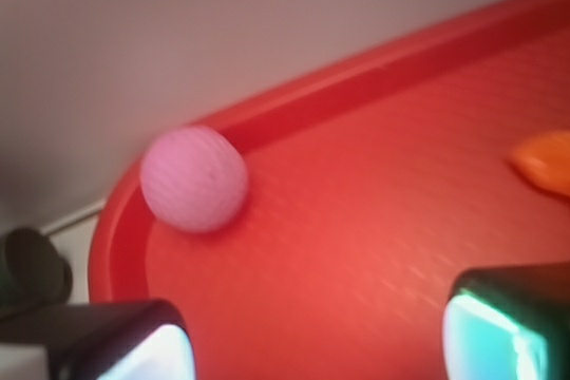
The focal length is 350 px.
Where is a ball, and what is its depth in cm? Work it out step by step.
Location: (193, 172)
Endpoints: (140, 179), (247, 179)
Apparent span = 247 - 140 = 107 px
Real span ≈ 4.2 cm
Distance = focal length × real span / apparent span = 350 × 4.2 / 107 = 13.7 cm
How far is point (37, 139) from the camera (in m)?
0.146
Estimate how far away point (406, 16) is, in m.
0.156
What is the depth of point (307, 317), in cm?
13.1
